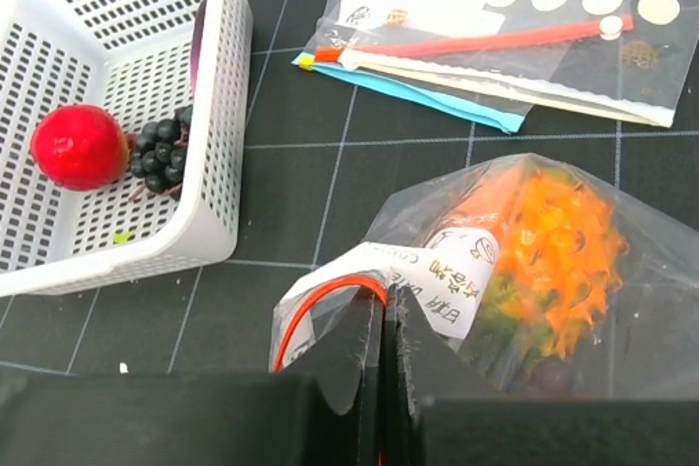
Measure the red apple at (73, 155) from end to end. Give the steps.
Real size ≈ 7.4 cm
Opposite edges: (51, 179), (112, 117)
Size in the image = √((112 - 51)² + (179 - 117)²) = 87 px
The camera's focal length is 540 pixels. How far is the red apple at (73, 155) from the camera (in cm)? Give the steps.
Depth = focal length · real size / size in the image = 540 · 7.4 / 87 = 45.9 cm
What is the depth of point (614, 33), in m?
0.401
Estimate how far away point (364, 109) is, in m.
0.455
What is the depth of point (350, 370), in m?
0.088
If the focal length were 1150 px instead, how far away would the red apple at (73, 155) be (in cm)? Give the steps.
Depth = focal length · real size / size in the image = 1150 · 7.4 / 87 = 97.8 cm
